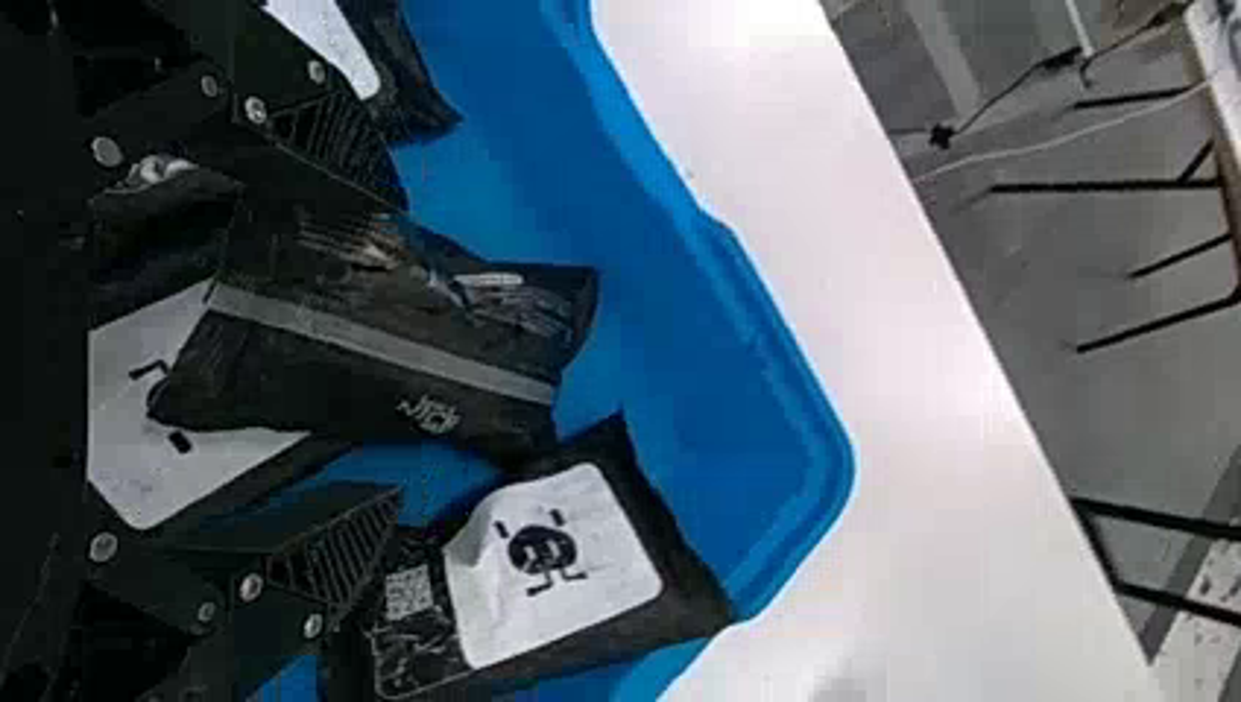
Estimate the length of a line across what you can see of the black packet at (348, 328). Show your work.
Real size ≈ 12.2 cm
Endpoints: (206, 314), (576, 352)
Apparent size = √((576 − 206)² + (352 − 314)²) = 372 px
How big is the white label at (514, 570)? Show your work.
Real size ≈ 6.3 cm
Endpoints: (453, 595), (629, 524)
Apparent size = √((629 − 453)² + (595 − 524)²) = 190 px
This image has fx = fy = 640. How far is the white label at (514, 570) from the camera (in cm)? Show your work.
Distance from the camera = focal length × real size ÷ apparent size = 640 × 6.3 ÷ 190 = 21.2 cm
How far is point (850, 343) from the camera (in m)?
0.35
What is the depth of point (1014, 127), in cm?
167.7
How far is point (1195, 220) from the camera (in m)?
2.10
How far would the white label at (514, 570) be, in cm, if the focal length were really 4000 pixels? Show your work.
Distance from the camera = focal length × real size ÷ apparent size = 4000 × 6.3 ÷ 190 = 132.6 cm
